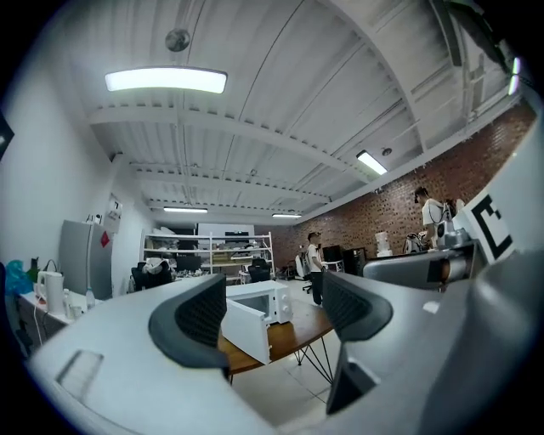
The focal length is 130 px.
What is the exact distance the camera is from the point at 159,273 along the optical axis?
1441mm

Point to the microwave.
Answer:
(270, 303)

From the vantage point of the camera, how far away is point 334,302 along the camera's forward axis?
0.218ft
